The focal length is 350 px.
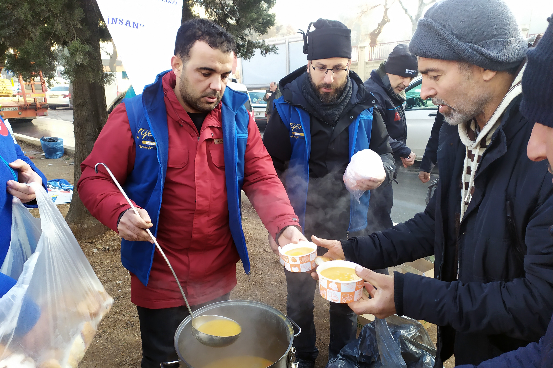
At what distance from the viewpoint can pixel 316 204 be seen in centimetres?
295

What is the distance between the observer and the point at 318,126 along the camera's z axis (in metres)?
2.79

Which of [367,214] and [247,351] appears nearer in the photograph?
[247,351]

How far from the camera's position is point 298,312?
284cm

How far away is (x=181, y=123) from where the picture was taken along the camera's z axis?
2.03 m

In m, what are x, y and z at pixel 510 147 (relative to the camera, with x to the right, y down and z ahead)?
(0.95, -0.15, 1.42)

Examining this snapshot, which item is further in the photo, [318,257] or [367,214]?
[367,214]

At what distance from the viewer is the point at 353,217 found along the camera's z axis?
2.92m

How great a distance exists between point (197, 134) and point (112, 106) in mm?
2977

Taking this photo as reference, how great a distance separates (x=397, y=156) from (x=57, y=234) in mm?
3579

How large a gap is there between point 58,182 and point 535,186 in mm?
7610

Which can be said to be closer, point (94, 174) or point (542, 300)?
point (542, 300)

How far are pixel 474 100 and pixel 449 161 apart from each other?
0.32m

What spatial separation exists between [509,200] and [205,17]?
4442mm

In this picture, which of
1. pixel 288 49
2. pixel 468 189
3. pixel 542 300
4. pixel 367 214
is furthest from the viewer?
pixel 288 49

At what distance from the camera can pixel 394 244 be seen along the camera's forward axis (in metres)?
2.00

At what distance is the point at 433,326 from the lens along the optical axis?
3.18 metres

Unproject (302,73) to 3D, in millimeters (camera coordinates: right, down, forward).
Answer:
(229, -981, 3104)

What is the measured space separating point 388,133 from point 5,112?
1637 cm

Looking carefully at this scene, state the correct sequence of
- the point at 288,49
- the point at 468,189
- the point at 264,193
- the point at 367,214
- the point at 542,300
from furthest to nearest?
the point at 288,49
the point at 367,214
the point at 264,193
the point at 468,189
the point at 542,300

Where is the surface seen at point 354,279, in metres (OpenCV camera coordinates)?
(0.37, 0.45, 1.66)

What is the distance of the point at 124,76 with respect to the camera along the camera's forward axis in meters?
13.3

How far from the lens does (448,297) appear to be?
1406 mm
